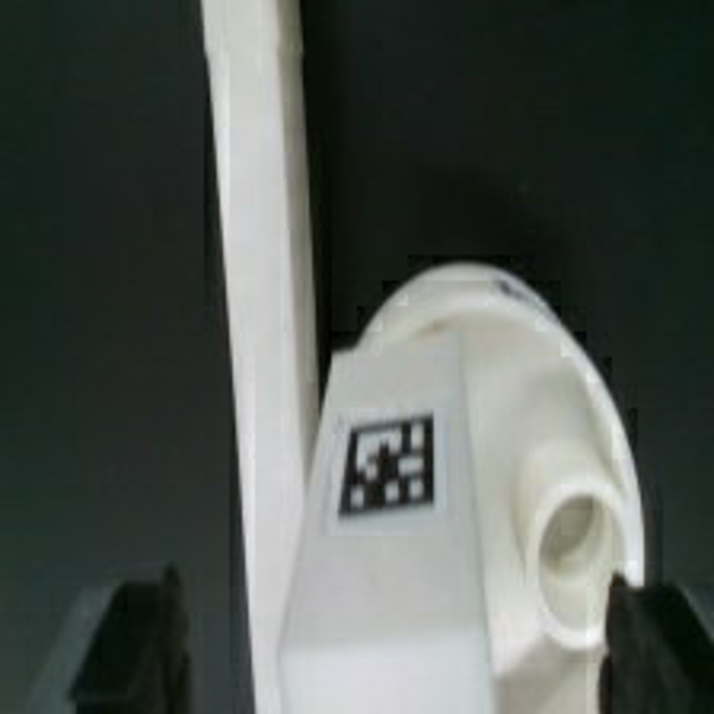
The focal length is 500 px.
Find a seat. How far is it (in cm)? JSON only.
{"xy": [505, 352], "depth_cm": 16.3}
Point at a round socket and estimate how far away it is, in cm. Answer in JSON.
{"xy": [578, 537], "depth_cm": 17.3}
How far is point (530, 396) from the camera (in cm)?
16.5
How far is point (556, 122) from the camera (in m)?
0.164
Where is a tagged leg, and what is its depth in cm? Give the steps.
Position in the image: (387, 505)
Endpoints: (303, 540), (477, 522)
Size in pixels = sqrt((477 - 303)^2 + (540 - 522)^2) = 175 px
True size ≈ 3.4 cm
Distance = focal length * true size / size in pixels = 500 * 3.4 / 175 = 9.7 cm
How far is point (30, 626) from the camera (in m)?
0.215
